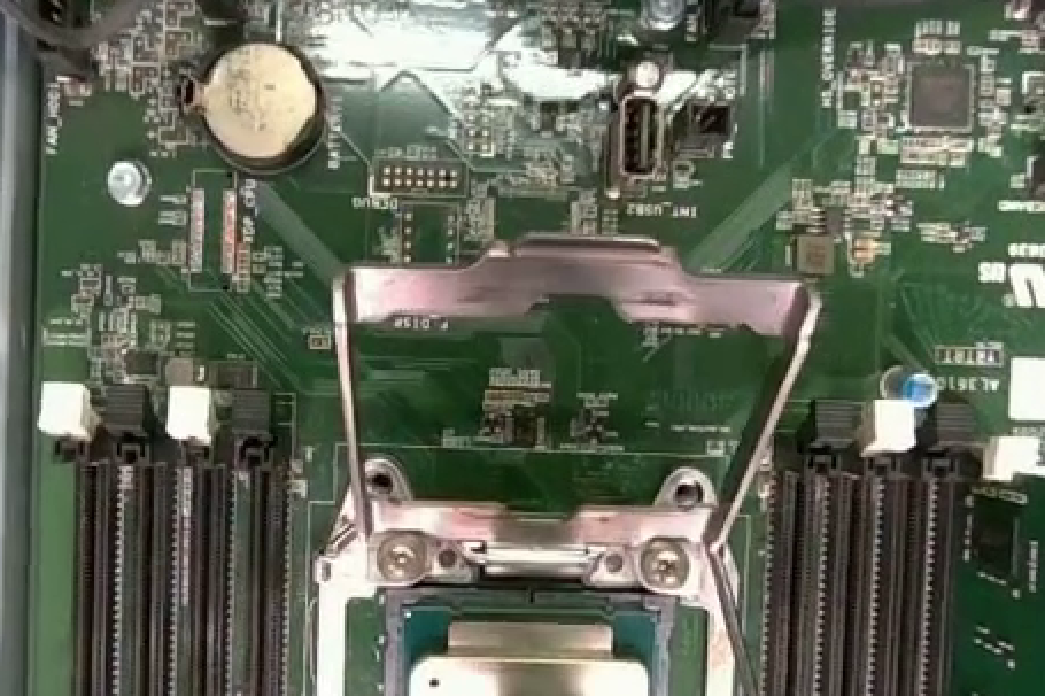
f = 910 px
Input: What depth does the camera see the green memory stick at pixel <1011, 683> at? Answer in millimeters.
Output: 145 mm
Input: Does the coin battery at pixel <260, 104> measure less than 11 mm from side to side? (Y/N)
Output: N
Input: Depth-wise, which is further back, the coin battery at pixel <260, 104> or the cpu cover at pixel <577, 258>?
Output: the coin battery
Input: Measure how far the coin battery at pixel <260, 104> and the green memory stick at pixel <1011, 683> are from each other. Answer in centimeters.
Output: 16 cm
